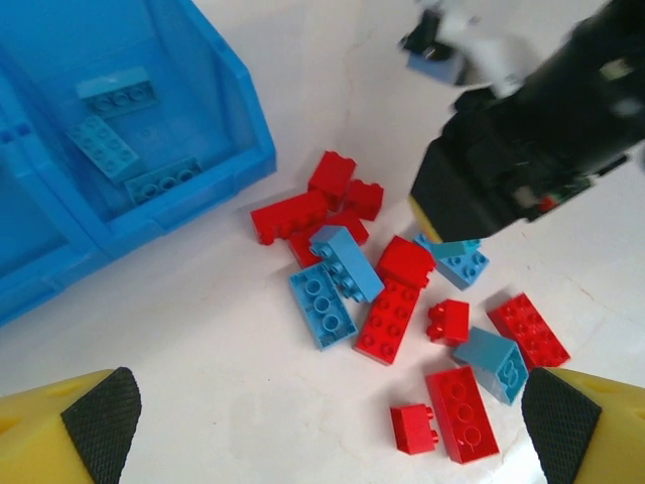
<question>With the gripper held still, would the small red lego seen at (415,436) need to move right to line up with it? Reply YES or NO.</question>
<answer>NO</answer>
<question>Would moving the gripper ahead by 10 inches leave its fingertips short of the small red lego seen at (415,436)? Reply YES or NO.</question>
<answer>NO</answer>
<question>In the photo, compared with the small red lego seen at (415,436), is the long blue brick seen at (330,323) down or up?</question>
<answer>up</answer>
